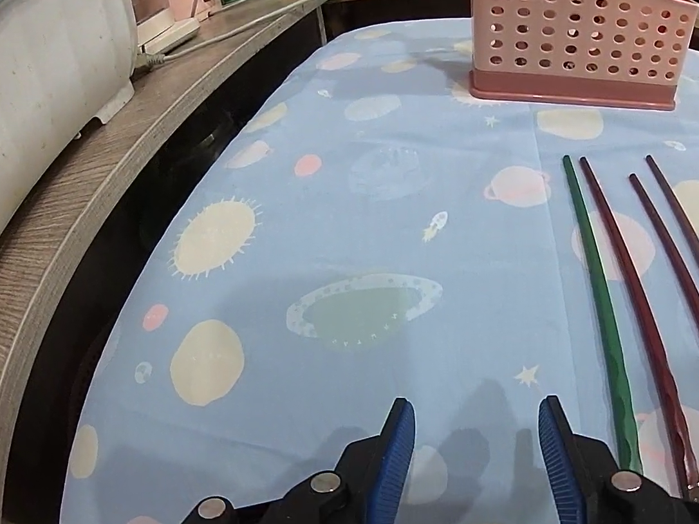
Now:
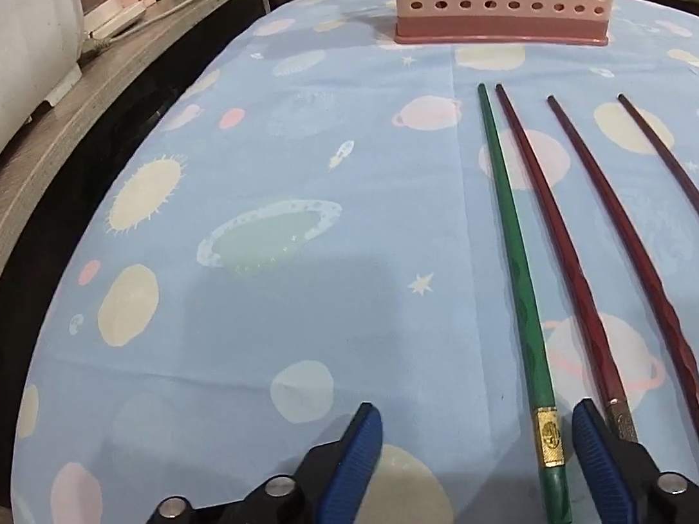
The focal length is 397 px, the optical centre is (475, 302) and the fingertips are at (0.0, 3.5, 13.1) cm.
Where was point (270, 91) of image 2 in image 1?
[347, 140]
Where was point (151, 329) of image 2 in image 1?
[236, 394]
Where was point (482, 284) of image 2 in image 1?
[582, 380]
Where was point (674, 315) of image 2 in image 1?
out of view
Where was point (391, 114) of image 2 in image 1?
[482, 185]
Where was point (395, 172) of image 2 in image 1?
[493, 252]
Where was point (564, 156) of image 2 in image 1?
[649, 243]
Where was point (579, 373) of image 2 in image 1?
[662, 460]
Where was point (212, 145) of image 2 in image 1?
[288, 194]
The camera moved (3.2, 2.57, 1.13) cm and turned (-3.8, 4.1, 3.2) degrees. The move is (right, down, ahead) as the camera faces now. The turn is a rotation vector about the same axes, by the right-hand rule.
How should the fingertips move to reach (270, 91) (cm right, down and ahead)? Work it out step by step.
Match in image 1: (347, 140)
Lens distortion: too large to triangulate
Depth ≈ 23.0 cm
Right of the camera ≈ -14.8 cm
Down from the camera ≈ -15.3 cm
From the fingertips = (right, down, depth) − fingertips = (-14.8, -15.3, 23.0) − (0.0, 3.5, 13.1) = (-14.8, -18.8, 9.9) cm
Is that point where the fingertips would close? no
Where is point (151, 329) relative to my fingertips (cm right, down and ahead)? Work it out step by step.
Match in image 1: (236, 394)
Lens distortion: too large to triangulate
Depth ≈ 13.7 cm
Right of the camera ≈ -14.9 cm
Down from the camera ≈ 1.3 cm
From the fingertips = (right, down, depth) − fingertips = (-14.9, 1.3, 13.7) − (0.0, 3.5, 13.1) = (-14.9, -2.2, 0.6) cm
Is that point where the fingertips would close? no
